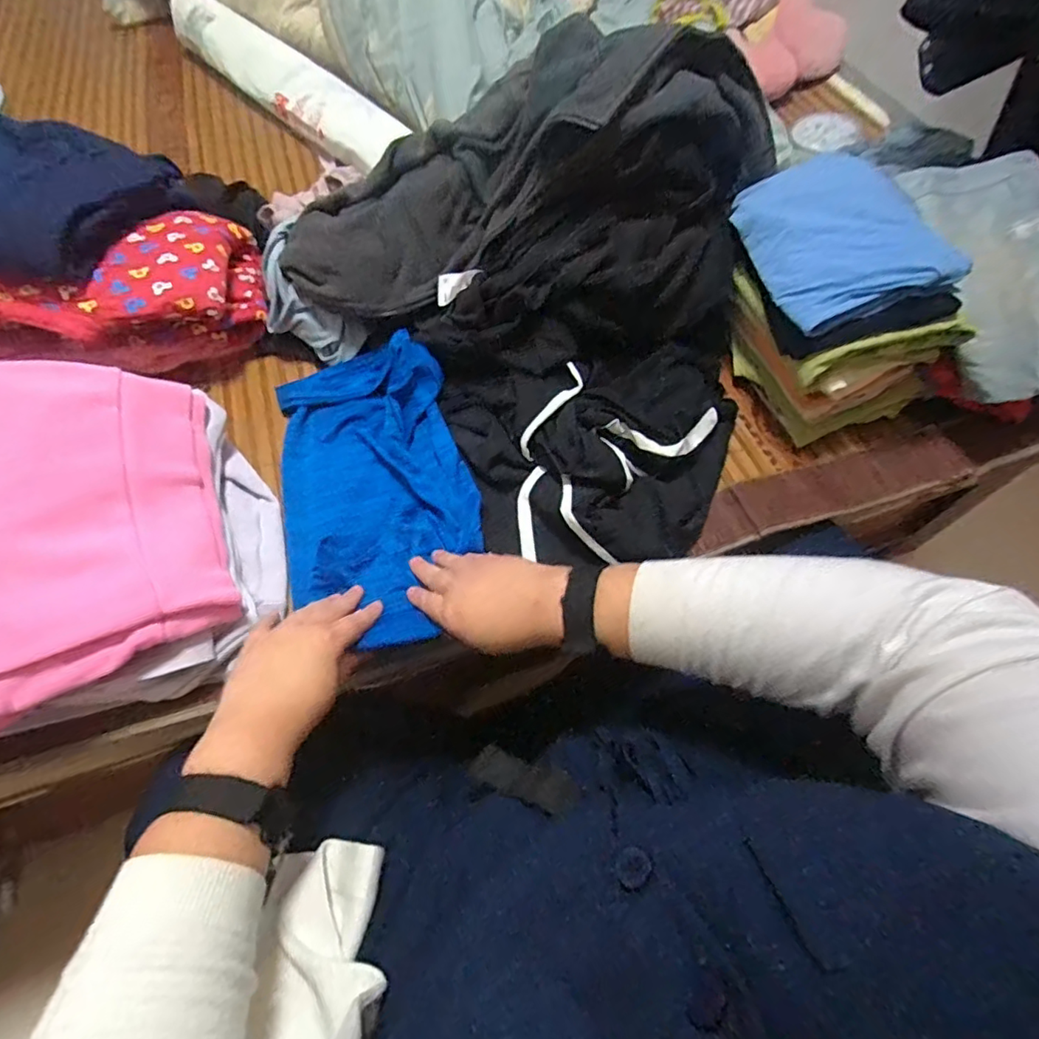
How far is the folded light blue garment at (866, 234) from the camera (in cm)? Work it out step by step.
Edges: (760, 280), (915, 205)
Physical size ≈ 17.4 cm
Size in the image = √((915 - 760)² + (280 - 205)²) = 172 px
Focal length ≈ 560 px
Distance from the camera = focal length · physical size / size in the image = 560 · 17.4 / 172 = 56.7 cm
